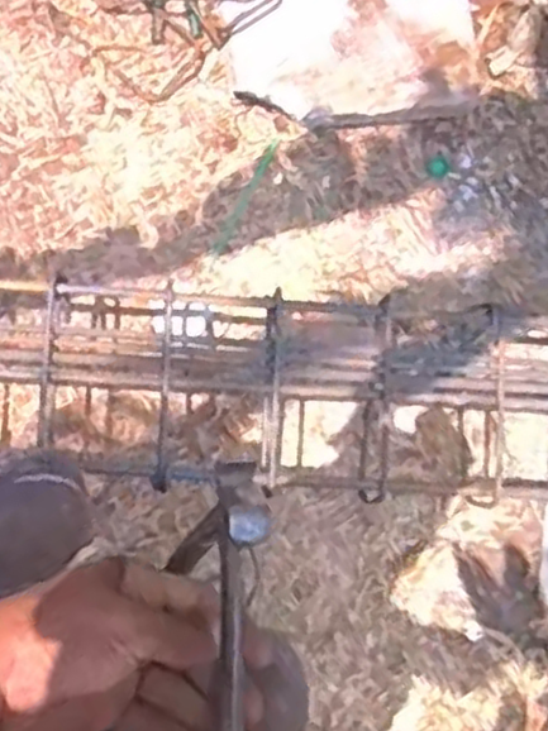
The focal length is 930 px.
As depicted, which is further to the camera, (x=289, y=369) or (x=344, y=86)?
(x=344, y=86)

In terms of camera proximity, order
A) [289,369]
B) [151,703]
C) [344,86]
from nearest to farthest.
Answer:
1. [151,703]
2. [289,369]
3. [344,86]

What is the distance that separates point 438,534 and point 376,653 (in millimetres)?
173

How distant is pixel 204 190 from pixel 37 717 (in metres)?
0.972

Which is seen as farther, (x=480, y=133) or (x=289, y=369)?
(x=480, y=133)

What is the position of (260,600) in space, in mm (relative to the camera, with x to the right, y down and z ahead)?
(-20, 298, 1243)

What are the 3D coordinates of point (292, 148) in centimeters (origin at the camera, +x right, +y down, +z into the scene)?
(2.7, -30.4, 128.5)

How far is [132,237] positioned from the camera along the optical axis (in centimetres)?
126.6

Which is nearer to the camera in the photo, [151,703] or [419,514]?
[151,703]

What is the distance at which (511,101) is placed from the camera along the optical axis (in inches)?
51.86

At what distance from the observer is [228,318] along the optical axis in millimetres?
1270

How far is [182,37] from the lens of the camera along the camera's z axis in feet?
4.202

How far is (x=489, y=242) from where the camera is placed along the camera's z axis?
129.5 centimetres

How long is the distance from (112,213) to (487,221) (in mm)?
520

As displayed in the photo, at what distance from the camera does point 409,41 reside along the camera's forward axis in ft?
4.043

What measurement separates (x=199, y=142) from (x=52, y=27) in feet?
0.876

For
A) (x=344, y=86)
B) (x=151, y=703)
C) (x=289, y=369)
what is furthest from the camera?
(x=344, y=86)

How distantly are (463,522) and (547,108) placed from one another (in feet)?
1.943

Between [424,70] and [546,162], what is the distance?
0.224 m

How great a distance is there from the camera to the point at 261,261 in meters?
1.281

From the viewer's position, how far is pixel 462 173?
1.297m

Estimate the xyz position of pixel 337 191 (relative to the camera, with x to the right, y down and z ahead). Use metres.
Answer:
(0.088, -0.243, 1.288)

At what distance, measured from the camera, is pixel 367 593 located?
1.289 metres
